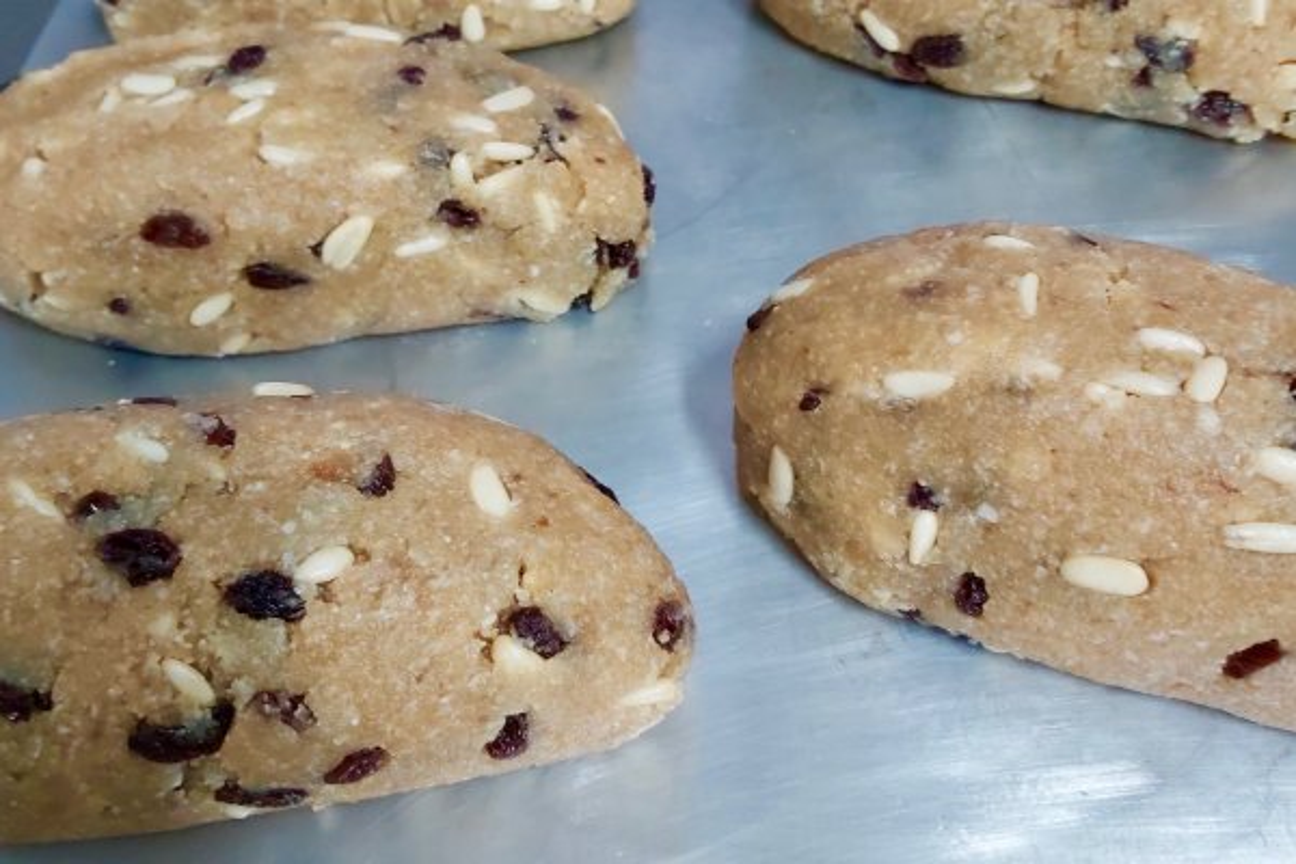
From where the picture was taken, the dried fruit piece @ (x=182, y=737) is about 10.9 inches away.
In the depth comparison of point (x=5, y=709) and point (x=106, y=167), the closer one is point (x=5, y=709).
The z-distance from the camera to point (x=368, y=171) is 13.4 inches.
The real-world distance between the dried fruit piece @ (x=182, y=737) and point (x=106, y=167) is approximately 4.2 inches.
